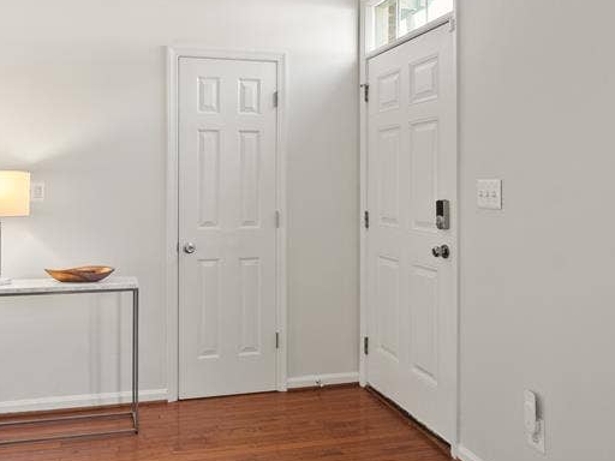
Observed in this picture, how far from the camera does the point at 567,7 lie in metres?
2.19

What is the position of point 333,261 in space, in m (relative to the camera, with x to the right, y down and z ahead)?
(0.15, 0.18, 3.82)

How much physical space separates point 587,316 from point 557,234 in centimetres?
29

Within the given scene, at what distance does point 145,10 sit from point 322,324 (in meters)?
2.13

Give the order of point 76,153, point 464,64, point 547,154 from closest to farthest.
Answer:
point 547,154
point 464,64
point 76,153

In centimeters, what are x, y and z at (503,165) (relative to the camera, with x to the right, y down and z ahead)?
(77, -27, 254)

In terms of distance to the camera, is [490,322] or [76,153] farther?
[76,153]

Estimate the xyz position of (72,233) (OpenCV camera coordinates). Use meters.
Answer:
(-1.29, 0.01, 3.29)

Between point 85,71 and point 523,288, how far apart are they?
245 centimetres

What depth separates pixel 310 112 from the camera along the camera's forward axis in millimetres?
3697

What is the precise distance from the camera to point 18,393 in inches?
129

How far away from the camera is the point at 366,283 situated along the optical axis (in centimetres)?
379

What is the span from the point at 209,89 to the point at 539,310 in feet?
6.88

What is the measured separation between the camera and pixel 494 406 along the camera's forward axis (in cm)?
268

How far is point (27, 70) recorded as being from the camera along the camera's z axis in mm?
3154

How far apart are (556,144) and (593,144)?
0.56ft

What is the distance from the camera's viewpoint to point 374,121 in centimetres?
362

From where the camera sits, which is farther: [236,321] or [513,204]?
[236,321]

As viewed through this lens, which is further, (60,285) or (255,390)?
(255,390)

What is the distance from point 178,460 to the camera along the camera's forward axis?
2828mm

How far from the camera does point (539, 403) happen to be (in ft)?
7.95

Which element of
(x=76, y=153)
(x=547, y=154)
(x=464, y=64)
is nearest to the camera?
(x=547, y=154)

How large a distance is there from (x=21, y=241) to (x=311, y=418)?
182 cm
